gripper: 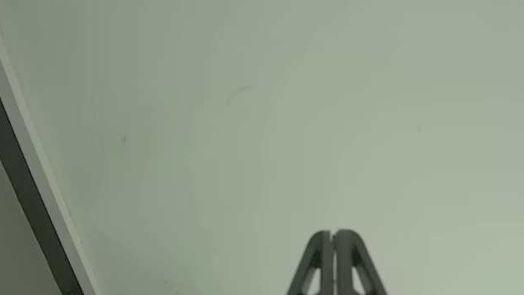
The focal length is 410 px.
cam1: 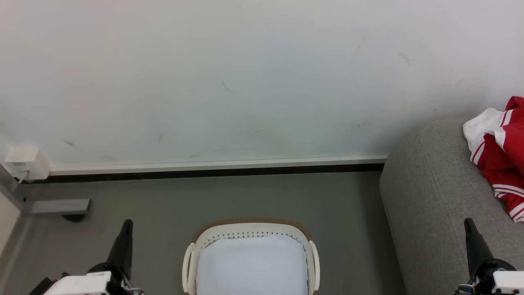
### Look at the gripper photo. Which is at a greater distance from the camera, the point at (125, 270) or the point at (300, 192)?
The point at (125, 270)

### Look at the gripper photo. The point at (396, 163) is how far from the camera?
56.6 centimetres

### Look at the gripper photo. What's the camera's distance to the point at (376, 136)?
55.7 centimetres

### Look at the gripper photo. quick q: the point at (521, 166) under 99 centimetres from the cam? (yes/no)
Yes

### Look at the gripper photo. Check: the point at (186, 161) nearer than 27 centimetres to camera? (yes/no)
No

